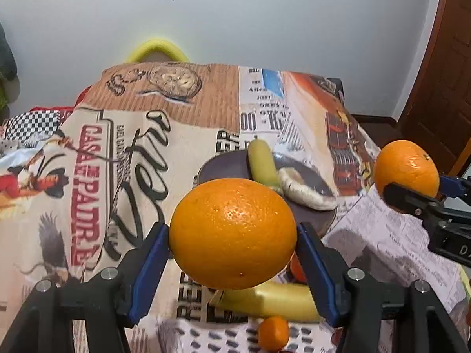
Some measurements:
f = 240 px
Measured from the camera, what are the coordinates of the banana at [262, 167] along x right, y down, z forward? Please use millimetres.
Answer: 40, 4, 335
